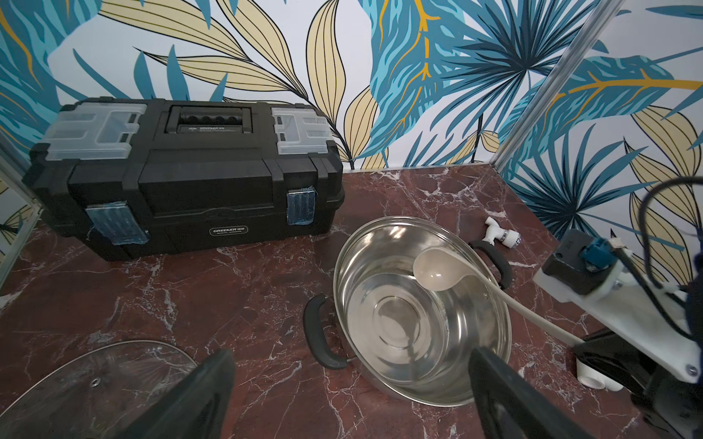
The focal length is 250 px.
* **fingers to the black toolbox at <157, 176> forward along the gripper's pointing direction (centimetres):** 25.2
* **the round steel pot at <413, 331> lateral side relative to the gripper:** right
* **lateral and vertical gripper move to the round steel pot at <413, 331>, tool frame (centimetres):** 11.2 to the right and 27.7 down
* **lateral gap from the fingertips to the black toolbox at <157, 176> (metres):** 0.256 to the left
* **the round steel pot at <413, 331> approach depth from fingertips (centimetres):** 24.1
